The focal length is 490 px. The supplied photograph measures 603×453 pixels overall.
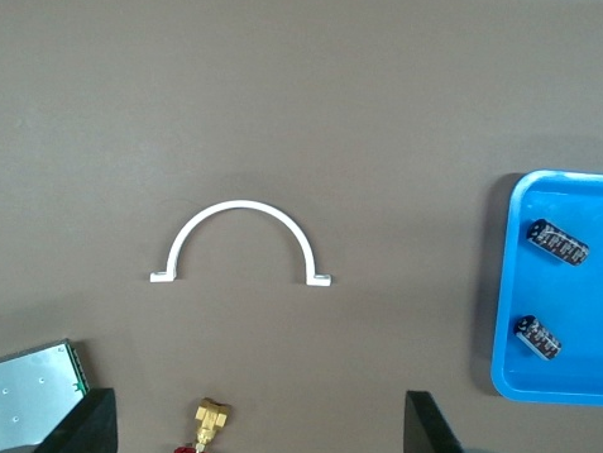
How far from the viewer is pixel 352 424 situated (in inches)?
22.88

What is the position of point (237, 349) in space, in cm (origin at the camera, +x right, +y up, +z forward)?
(-7.5, -14.3, 56.7)

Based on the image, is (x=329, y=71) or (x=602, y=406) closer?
(x=329, y=71)

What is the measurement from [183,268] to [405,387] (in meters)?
0.295

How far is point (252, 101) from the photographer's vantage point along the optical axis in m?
0.547

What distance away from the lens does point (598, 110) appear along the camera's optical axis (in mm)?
569

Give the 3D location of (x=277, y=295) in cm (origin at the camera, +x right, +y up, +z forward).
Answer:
(-2.8, -8.0, 56.5)

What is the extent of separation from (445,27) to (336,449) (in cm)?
50.6

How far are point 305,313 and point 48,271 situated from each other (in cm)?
29.7

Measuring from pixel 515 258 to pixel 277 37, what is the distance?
35.9cm

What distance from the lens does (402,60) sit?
1.813ft

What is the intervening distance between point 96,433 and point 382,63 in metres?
0.504

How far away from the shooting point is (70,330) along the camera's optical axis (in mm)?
555

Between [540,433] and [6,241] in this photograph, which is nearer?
[6,241]

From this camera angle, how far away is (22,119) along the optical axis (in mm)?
534

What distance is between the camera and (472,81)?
559 mm

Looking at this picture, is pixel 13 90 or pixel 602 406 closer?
pixel 13 90

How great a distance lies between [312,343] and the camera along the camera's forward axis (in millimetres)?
571

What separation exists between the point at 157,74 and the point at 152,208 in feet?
0.487

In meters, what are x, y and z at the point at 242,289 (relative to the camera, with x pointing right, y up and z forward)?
(-0.068, -0.072, 0.562)

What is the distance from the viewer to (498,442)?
23.34 inches
